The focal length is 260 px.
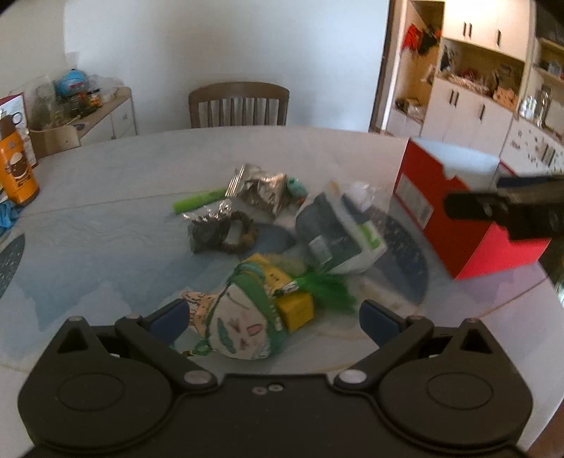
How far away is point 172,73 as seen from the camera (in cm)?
98.5

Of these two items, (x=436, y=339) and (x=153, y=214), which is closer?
(x=436, y=339)

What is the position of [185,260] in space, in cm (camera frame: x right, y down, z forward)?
(-10.6, 2.3, 29.2)

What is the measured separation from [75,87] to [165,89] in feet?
1.47

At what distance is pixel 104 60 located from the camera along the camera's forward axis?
821 mm

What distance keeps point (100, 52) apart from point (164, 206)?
1147 mm

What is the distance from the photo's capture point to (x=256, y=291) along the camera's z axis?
7.33 inches

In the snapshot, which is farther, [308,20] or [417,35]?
[417,35]

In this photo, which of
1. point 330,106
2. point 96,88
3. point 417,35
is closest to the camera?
point 96,88

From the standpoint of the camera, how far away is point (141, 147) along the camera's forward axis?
524 mm

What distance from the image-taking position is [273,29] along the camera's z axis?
3.066 ft

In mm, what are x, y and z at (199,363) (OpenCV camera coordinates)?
(-68, 106, 205)

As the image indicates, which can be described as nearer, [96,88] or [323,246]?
[323,246]

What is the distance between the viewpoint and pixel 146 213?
35.1 centimetres

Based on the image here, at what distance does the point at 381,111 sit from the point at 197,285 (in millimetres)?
3308

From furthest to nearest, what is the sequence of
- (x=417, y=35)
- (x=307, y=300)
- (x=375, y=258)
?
1. (x=417, y=35)
2. (x=375, y=258)
3. (x=307, y=300)

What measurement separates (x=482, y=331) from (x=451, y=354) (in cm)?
2.4

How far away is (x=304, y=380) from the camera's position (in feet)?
0.20

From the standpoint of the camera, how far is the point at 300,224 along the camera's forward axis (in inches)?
12.01

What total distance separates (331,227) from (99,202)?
0.37 m

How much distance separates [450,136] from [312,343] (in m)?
2.55

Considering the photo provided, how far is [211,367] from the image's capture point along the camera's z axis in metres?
0.20

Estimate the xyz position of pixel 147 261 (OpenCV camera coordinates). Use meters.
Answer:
(-0.154, 0.024, 0.285)
